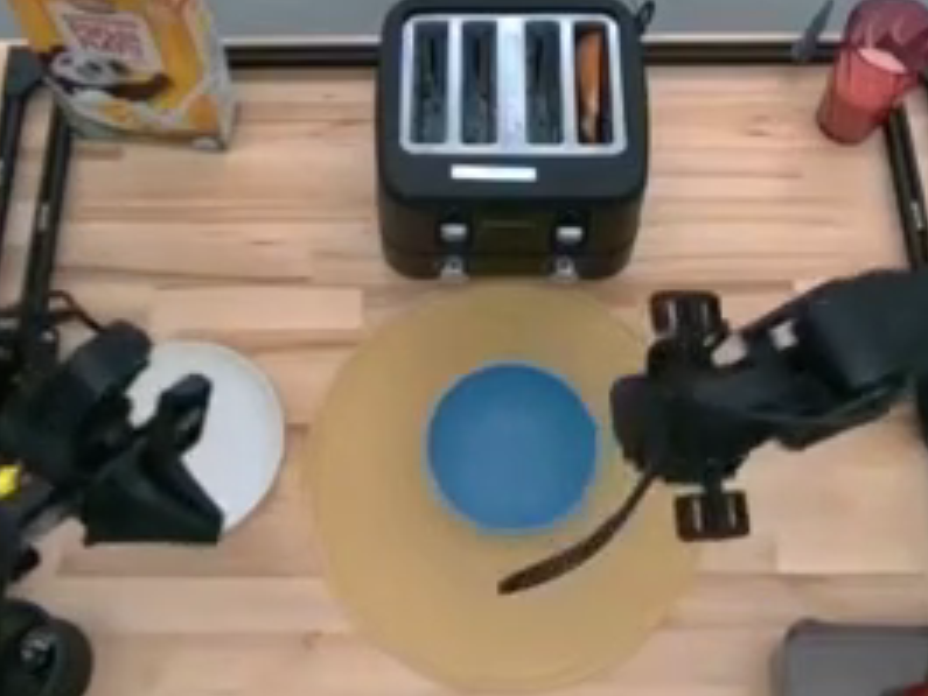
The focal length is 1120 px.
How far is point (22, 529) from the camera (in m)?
0.62
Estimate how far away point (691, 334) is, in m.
0.82
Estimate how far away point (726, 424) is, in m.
0.68
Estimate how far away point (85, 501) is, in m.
0.65
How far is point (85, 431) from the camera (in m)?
0.67
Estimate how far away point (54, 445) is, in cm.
66.1
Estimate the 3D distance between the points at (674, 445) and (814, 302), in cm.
12.2
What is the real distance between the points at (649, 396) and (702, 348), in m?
0.14
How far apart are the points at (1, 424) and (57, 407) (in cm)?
5.1
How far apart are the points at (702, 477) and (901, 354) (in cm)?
21.3
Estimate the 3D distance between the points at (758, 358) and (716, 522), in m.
0.15
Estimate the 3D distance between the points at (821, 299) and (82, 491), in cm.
44.9
